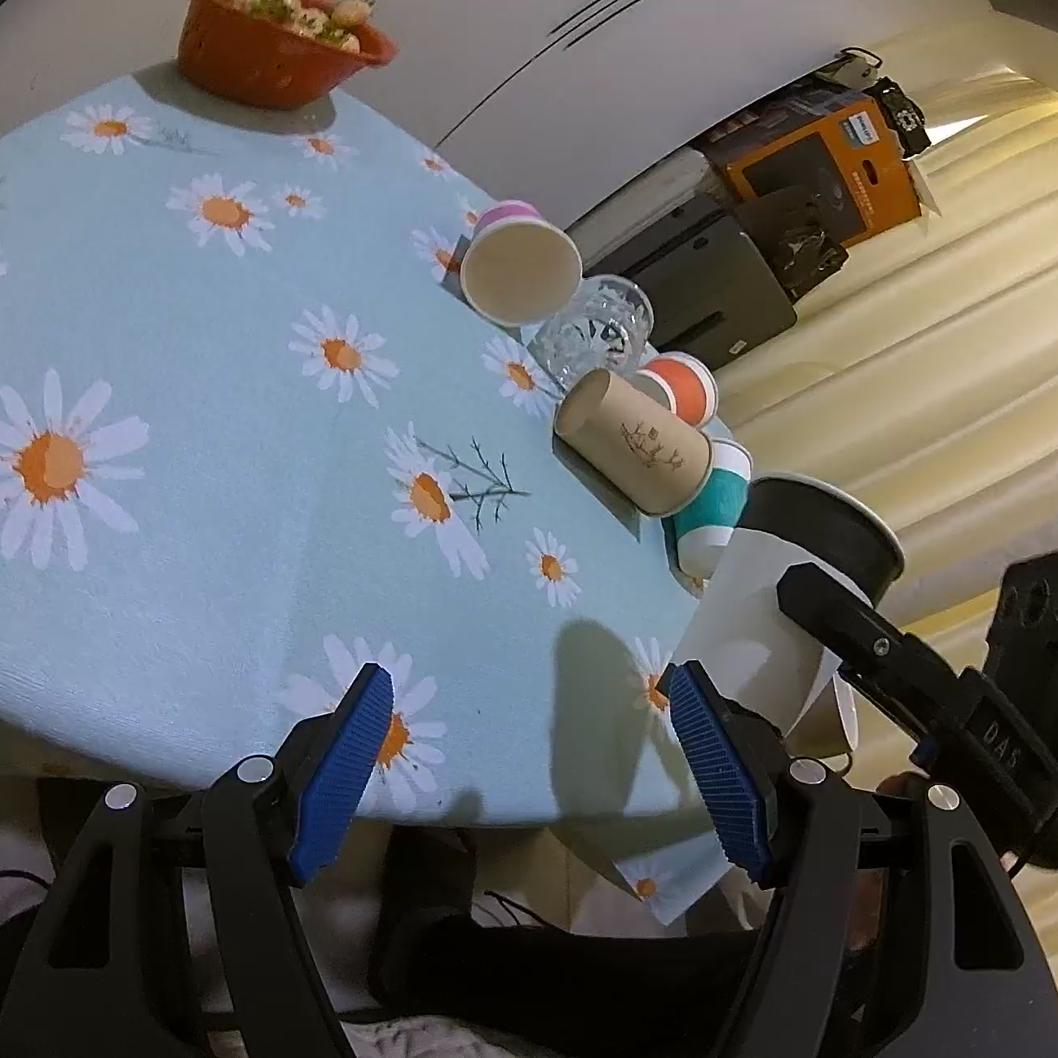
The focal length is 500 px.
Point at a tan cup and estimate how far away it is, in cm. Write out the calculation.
Position in the image: (656, 460)
Edge pixels: (565, 398), (699, 491)
Apparent size = √((699 - 565)² + (491 - 398)²) = 163 px
Real size ≈ 10.3 cm
Depth = focal length × real size / apparent size = 500 × 10.3 / 163 = 31.6 cm
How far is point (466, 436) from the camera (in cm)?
24.4
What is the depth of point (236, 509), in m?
0.14
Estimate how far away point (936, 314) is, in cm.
87.5
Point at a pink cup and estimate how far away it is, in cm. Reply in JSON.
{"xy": [521, 268], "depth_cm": 28.0}
